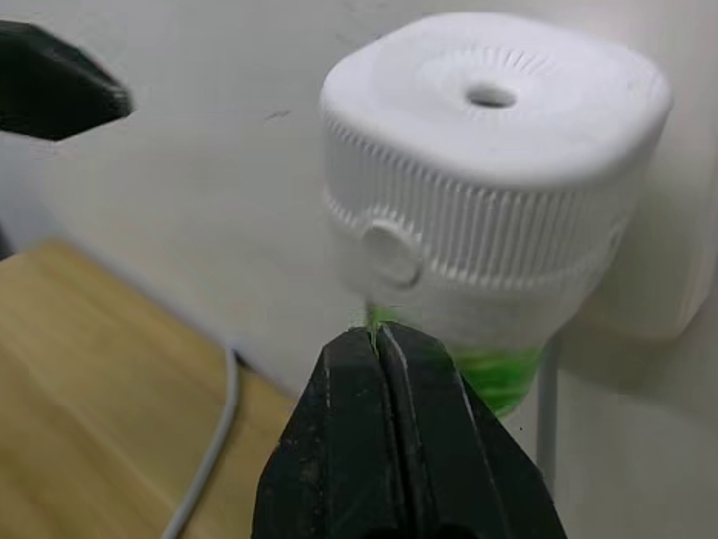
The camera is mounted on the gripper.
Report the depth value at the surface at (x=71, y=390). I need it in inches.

16.5

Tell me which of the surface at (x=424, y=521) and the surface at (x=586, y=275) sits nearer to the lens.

surface at (x=424, y=521)

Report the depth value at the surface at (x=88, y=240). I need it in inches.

21.9

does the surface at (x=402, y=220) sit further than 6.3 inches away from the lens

No.

